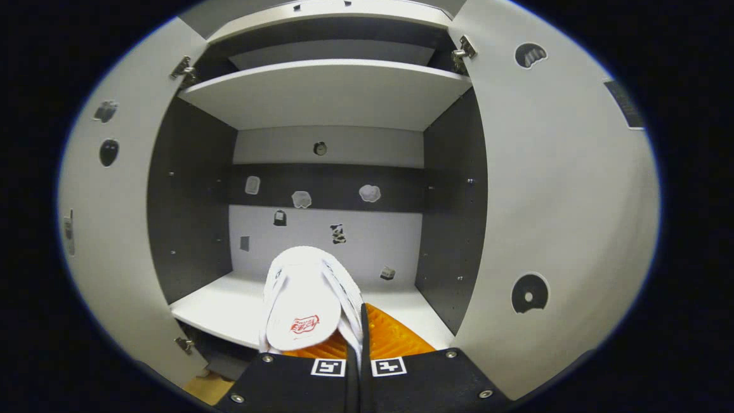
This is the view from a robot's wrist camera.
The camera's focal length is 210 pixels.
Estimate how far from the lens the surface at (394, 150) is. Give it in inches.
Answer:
18.9 inches
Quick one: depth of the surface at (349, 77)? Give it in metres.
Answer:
0.257 metres
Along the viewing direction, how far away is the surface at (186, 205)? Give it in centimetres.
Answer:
28.5 centimetres
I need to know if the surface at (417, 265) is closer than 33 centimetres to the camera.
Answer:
no
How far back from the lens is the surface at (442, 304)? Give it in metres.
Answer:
0.316 metres
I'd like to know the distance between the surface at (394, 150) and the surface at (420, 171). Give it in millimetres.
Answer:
88 millimetres
